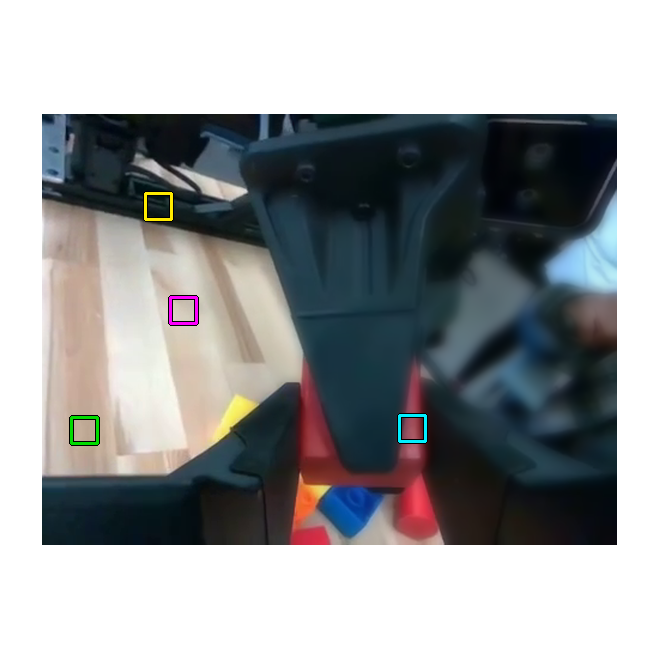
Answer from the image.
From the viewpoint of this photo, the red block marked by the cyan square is 9.0 centimetres away.
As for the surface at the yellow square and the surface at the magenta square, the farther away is the surface at the yellow square.
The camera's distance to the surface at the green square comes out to 22.8 centimetres.
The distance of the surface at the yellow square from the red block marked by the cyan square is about 43.4 centimetres.
